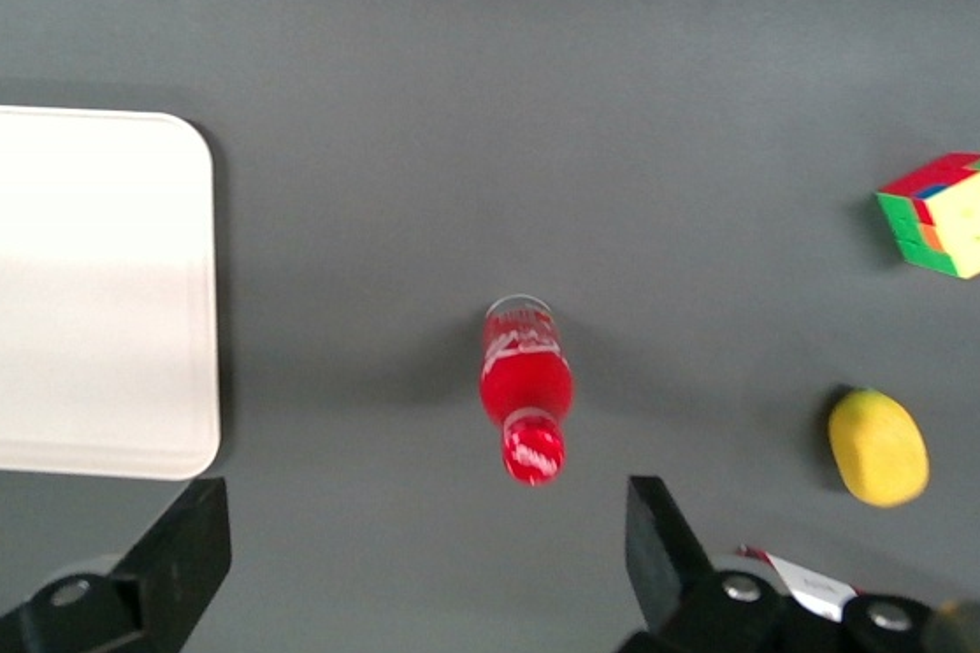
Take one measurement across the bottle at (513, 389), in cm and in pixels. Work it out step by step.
True span: about 4.9 cm
Endpoints: (480, 389), (571, 389)
Span in the image = 571 - 480 = 91 px
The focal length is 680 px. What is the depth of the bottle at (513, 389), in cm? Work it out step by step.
Distance = focal length * true span / span in the image = 680 * 4.9 / 91 = 36.6 cm
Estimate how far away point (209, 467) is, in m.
0.508
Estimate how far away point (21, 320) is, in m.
0.488
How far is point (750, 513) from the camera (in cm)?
50.6
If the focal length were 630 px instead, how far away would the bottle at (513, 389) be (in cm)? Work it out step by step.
Distance = focal length * true span / span in the image = 630 * 4.9 / 91 = 33.9 cm
